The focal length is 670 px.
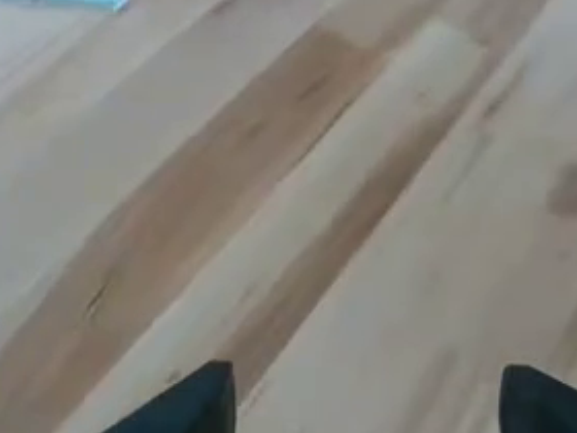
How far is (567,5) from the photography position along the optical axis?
1.263 feet

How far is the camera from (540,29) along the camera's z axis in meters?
0.370

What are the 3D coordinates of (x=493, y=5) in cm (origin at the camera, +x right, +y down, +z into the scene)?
(11.3, -11.6, 37.4)

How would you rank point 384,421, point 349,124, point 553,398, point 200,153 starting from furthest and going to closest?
1. point 349,124
2. point 200,153
3. point 384,421
4. point 553,398

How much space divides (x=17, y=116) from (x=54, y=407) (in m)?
0.128

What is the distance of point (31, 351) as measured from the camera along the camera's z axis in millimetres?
233

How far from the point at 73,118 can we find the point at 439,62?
17.9cm

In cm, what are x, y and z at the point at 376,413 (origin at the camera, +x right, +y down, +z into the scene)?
(3.2, 7.2, 23.7)

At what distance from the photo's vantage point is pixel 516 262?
283 millimetres

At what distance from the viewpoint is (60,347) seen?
23.6 cm

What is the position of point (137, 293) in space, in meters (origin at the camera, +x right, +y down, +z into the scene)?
(-0.056, 0.029, 0.251)

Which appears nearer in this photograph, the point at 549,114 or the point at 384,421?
the point at 384,421

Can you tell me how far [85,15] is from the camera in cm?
32.5

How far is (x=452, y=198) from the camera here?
0.972 feet

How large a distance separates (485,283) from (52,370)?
0.172 meters

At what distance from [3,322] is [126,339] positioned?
0.043 meters

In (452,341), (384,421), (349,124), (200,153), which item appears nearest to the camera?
(384,421)

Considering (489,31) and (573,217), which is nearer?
(573,217)

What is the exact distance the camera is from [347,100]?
0.320 metres

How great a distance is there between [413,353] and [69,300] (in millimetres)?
130

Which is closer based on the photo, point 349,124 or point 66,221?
point 66,221

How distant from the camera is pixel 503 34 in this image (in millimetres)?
363

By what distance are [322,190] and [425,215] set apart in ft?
0.151
